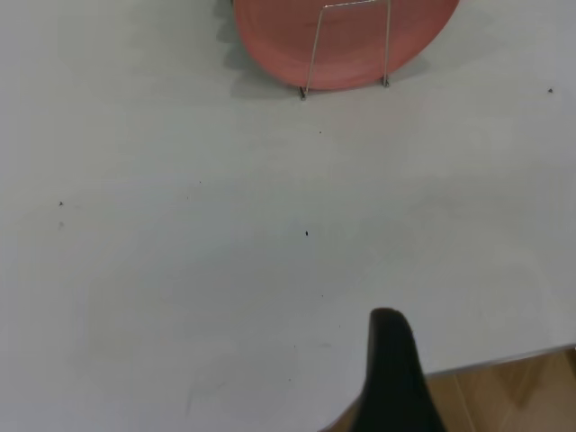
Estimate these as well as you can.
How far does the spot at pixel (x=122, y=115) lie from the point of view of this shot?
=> 20.7 inches
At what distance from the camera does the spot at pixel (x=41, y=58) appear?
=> 22.0 inches
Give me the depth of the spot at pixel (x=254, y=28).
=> 19.3 inches
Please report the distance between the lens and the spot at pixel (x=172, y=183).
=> 19.4 inches
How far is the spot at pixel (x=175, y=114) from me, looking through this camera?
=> 20.7 inches
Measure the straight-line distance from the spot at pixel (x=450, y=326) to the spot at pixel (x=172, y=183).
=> 10.4 inches
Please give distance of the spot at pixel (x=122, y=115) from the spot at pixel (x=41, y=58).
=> 4.5 inches
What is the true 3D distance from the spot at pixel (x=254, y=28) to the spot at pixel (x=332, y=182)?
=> 6.0 inches
